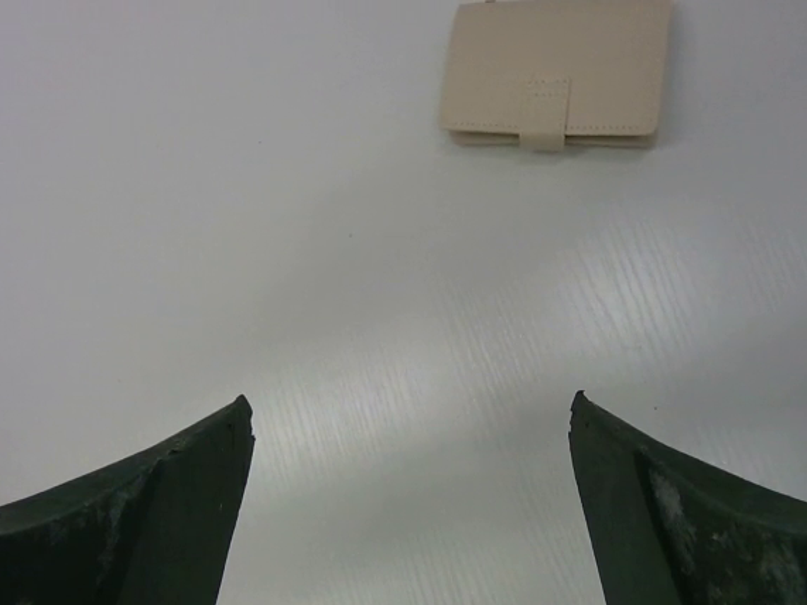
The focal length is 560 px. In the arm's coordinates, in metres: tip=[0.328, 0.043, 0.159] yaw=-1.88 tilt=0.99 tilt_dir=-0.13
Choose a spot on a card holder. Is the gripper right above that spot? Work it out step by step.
Card holder: pixel (546, 74)
Where the gripper would land: (493, 405)
Offset right in the picture ≈ 0.033 m
Offset up in the picture ≈ 0.159 m
Picture right, in the arm's axes = (cos(yaw), sin(yaw)) = (cos(-1.88), sin(-1.88)) = (-0.304, -0.953)
Picture up, in the arm's axes = (-sin(yaw), cos(yaw)) = (0.953, -0.304)
Move = offset right × picture right + offset up × picture up = 0.033 × (-0.304, -0.953) + 0.159 × (0.953, -0.304) = (0.141, -0.080) m
New position = tip + move = (0.328, 0.043) + (0.141, -0.080) = (0.469, -0.037) m
Length of the move = √(0.141² + (-0.080)²) = 0.162 m
Lined up (within 0.02 m)? 0.162 ≥ 0.02, so no
